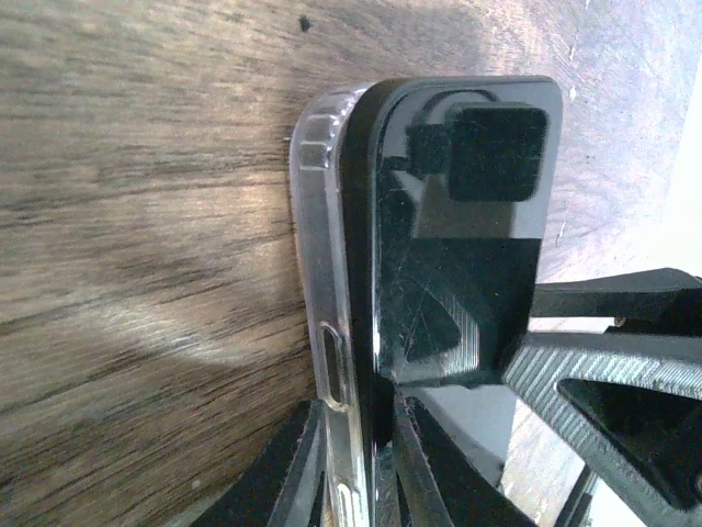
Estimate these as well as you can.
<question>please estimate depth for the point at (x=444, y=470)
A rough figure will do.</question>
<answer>I'd estimate 6 centimetres.</answer>
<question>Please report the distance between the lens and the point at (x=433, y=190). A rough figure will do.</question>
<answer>Around 9 centimetres.</answer>
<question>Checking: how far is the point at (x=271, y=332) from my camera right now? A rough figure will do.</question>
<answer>Somewhere near 8 centimetres.</answer>
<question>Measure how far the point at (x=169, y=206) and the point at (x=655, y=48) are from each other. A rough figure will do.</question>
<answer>Somewhere around 38 centimetres.</answer>
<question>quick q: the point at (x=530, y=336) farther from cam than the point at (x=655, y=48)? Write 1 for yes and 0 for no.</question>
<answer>0</answer>
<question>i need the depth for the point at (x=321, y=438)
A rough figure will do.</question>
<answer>The point at (x=321, y=438) sits about 9 centimetres away.</answer>
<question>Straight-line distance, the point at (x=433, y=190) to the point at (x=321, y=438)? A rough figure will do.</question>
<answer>roughly 6 centimetres</answer>
